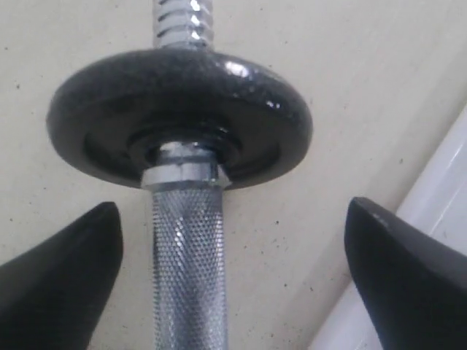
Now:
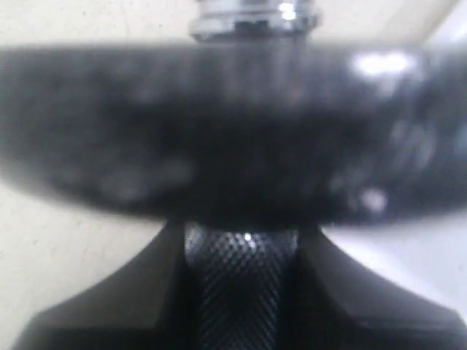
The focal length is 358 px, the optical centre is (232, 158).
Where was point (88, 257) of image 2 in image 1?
out of view
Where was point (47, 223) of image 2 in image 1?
out of view
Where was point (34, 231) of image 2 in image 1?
out of view
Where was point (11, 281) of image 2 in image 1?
out of view
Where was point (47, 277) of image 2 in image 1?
out of view
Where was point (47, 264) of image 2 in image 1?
out of view
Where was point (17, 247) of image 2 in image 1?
out of view
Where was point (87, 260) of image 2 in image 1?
out of view
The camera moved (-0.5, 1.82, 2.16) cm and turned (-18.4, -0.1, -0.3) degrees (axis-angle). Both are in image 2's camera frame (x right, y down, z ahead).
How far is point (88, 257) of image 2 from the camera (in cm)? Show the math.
Match in image 1: out of view, so can't triangulate
Estimated depth ≈ 17.0 cm
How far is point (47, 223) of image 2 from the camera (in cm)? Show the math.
Match in image 1: out of view, so can't triangulate
Estimated depth ≈ 17.0 cm
